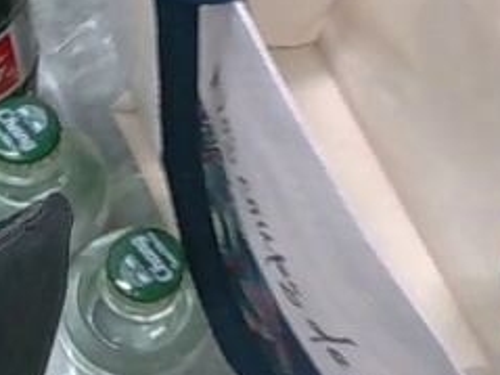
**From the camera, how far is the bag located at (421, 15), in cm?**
42.0 centimeters.

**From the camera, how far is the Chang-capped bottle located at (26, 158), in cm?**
29.0 centimeters.

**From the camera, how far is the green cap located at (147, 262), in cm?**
28.4 centimeters.

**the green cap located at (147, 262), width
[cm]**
2.7 centimeters.

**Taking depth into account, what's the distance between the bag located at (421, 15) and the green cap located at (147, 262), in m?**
0.204 meters.

